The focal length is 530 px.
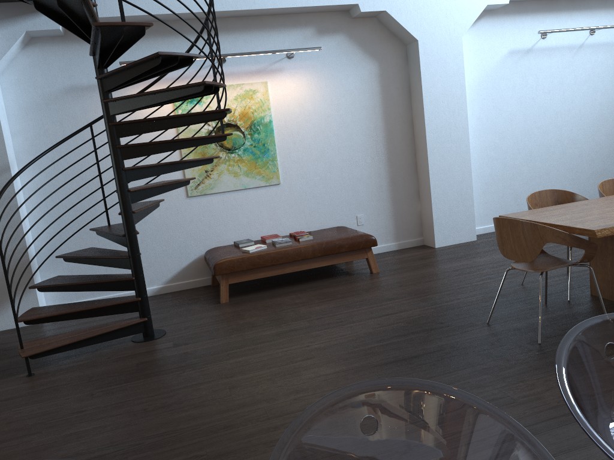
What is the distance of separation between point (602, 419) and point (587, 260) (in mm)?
2819

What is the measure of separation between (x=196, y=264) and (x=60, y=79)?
2451 millimetres

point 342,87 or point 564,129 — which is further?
point 564,129

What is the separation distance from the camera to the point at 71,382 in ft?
12.7

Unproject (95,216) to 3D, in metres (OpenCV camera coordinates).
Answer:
(-2.32, -0.15, 5.83)

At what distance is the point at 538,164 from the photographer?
7.39m

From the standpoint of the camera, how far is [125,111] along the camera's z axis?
429 centimetres

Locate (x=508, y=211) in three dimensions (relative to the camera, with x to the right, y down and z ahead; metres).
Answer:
(2.78, -0.26, 7.34)

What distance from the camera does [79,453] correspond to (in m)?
2.89

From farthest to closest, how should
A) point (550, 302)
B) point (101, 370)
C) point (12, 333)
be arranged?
point (12, 333) > point (550, 302) > point (101, 370)

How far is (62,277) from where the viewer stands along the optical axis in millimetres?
4950

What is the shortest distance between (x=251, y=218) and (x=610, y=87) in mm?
5466

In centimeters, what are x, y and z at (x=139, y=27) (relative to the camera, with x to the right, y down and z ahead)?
(-112, -135, 354)

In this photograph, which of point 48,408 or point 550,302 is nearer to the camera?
point 48,408

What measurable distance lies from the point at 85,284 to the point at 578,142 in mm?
6688

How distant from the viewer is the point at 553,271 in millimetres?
5131

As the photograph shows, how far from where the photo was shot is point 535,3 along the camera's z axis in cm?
706

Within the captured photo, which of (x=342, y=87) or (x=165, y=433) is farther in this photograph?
(x=342, y=87)

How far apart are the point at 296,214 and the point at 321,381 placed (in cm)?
330

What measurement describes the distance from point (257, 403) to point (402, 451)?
228 cm

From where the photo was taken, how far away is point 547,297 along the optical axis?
423 centimetres

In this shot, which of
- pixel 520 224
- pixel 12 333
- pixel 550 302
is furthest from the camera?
pixel 12 333

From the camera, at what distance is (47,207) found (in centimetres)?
568
